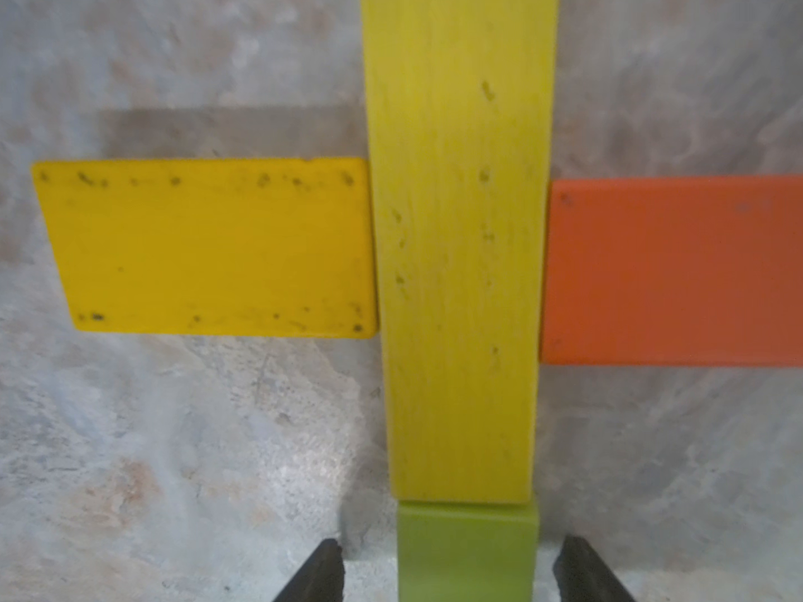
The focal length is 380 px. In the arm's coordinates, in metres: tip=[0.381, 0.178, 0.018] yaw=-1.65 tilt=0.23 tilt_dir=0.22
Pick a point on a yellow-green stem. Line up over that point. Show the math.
Yellow-green stem: pixel (467, 577)
Spot straight below the gripper: (453, 554)
Gap right in the image: about 0.004 m
Gap up in the image: about 0.008 m (measured parallel to the ground, though from here the point appears below the landing spot)
Image right, in the arm's axes = (cos(yaw), sin(yaw)) = (cos(-1.65), sin(-1.65)) = (-0.079, -0.997)
Image up, in the arm's axes = (-sin(yaw), cos(yaw)) = (0.997, -0.079)
Move = gap right * image right + gap up * image up = 0.004 * (-0.079, -0.997) + 0.008 * (0.997, -0.079) = (0.008, -0.005) m
Goal = tip + move = (0.381, 0.178) + (0.008, -0.005) = (0.389, 0.173) m
Length of the move = sqrt(0.008^2 + (-0.005)^2) = 0.009 m
Already lined up (within 0.02 m)? 0.009 < 0.02, so yes
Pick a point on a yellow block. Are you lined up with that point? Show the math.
Yellow block: pixel (210, 246)
Spot straight below the gripper: (453, 554)
Gap right in the image: about -0.043 m
Gap up in the image: about 0.071 m
Image right, in the arm's axes = (cos(yaw), sin(yaw)) = (cos(-1.65), sin(-1.65)) = (-0.079, -0.997)
Image up, in the arm's axes = (-sin(yaw), cos(yaw)) = (0.997, -0.079)
Move = gap right * image right + gap up * image up = -0.043 * (-0.079, -0.997) + 0.071 * (0.997, -0.079) = (0.074, 0.037) m
Goal = tip + move = (0.381, 0.178) + (0.074, 0.037) = (0.455, 0.215) m
Length of the move = sqrt(0.074^2 + 0.037^2) = 0.083 m
Lined up (within 0.02 m)? 0.083 >= 0.02, so no
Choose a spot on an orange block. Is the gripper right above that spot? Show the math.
Orange block: pixel (737, 269)
Spot straight below the gripper: (453, 554)
Gap right in the image: about 0.049 m
Gap up in the image: about 0.068 m
Image right, in the arm's axes = (cos(yaw), sin(yaw)) = (cos(-1.65), sin(-1.65)) = (-0.079, -0.997)
Image up, in the arm's axes = (-sin(yaw), cos(yaw)) = (0.997, -0.079)
Move = gap right * image right + gap up * image up = 0.049 * (-0.079, -0.997) + 0.068 * (0.997, -0.079) = (0.064, -0.054) m
Goal = tip + move = (0.381, 0.178) + (0.064, -0.054) = (0.445, 0.124) m
Length of the move = sqrt(0.064^2 + (-0.054)^2) = 0.084 m
Lined up (within 0.02 m)? 0.084 >= 0.02, so no
